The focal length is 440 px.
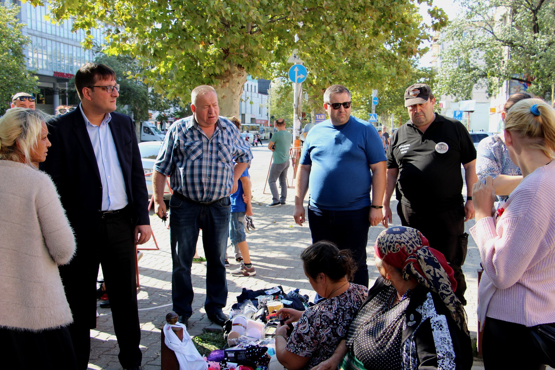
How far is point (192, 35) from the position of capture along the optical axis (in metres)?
8.33

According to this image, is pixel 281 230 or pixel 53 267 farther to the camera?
pixel 281 230

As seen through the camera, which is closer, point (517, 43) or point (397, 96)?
point (517, 43)

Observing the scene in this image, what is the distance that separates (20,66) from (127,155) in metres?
32.4

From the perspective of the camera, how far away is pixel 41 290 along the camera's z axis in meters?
2.47

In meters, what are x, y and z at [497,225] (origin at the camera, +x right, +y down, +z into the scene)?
(1.08, 0.20, 2.16)

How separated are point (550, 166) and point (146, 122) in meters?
38.3

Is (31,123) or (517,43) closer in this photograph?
(31,123)

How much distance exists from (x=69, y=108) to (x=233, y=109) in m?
4.05

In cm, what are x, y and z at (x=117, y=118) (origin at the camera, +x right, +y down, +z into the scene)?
(-127, -53, 349)

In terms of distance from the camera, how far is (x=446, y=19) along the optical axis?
10.7m

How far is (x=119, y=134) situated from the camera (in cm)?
344

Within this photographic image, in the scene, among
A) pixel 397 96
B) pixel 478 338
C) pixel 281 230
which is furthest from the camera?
pixel 397 96

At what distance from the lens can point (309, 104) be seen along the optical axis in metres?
22.6

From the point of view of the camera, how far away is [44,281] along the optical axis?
2.48 metres

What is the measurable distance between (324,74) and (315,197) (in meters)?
10.6

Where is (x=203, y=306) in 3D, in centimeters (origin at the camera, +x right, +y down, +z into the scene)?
(-81, 132, 480)

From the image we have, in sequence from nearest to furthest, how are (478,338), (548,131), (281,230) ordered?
(548,131)
(478,338)
(281,230)

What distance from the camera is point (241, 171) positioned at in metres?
4.66

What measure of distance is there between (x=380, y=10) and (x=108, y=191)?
26.8 feet

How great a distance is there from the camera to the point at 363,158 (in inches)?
160

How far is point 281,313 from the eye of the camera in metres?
3.19

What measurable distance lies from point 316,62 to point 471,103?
13.8 metres
